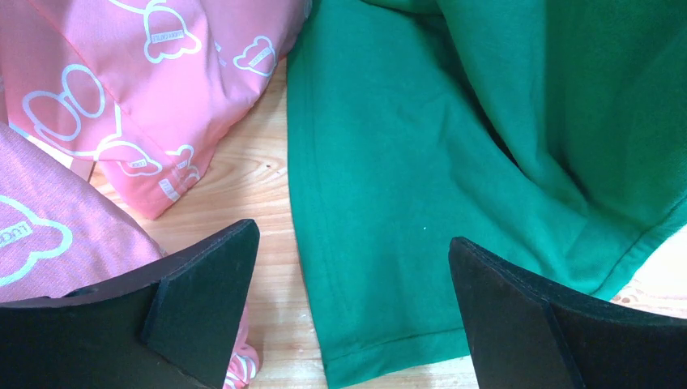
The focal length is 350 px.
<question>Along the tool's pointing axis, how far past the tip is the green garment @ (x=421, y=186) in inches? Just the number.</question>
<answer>2.9</answer>
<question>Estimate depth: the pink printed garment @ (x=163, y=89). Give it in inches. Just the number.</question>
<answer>7.4</answer>
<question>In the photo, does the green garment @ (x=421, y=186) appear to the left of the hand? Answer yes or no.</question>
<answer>no</answer>
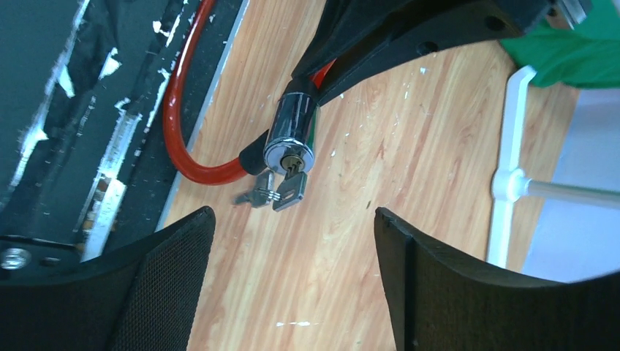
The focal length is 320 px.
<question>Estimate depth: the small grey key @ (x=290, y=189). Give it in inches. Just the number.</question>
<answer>5.5</answer>
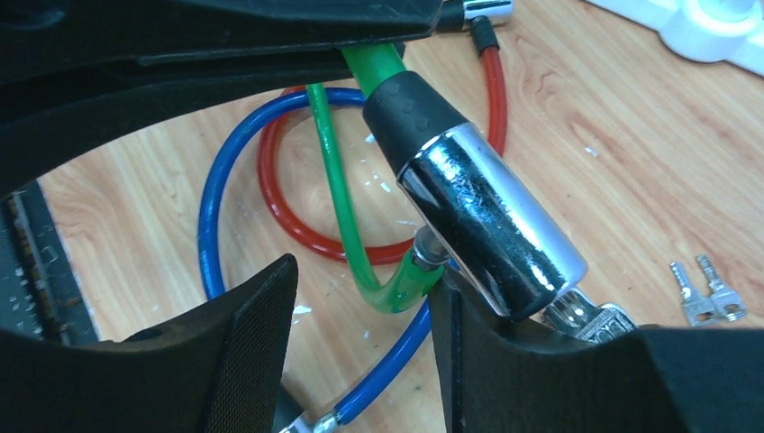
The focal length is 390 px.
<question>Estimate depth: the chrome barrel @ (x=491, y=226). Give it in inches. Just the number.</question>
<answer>2.8</answer>
